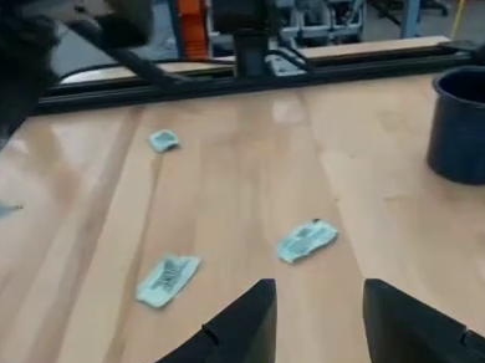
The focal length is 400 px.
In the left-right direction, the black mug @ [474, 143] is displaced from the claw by 0.176m to the right.
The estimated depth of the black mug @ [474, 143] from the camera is 0.385m.
